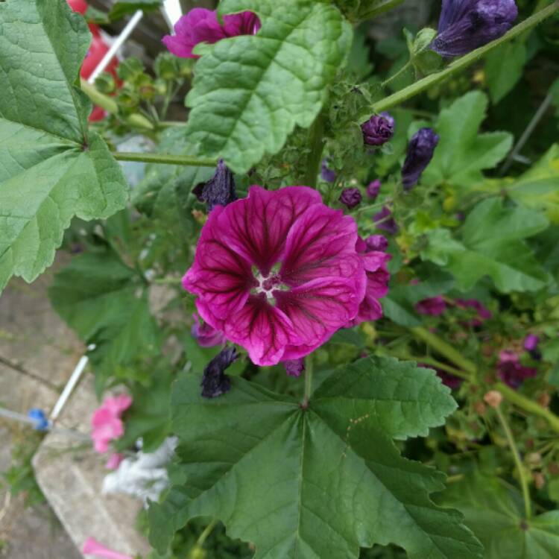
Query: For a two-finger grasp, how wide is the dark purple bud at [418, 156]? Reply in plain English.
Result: roughly 0.009 m
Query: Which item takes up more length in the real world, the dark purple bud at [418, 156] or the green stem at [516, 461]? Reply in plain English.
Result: The green stem, I'd say.
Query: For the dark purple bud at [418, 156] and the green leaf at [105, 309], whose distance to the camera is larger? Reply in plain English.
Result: the green leaf
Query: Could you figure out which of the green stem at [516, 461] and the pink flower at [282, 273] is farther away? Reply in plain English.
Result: The green stem is the farther one.
